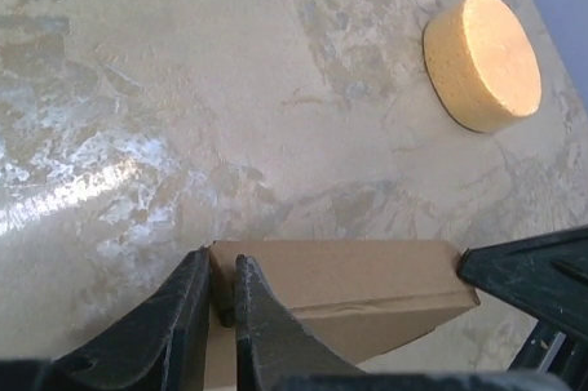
how much further forward from the jaw tips to the box at (345,276)
In meters, please. 0.012 meters
Would a move to the left bring the gripper in line with the box at (345,276)? no
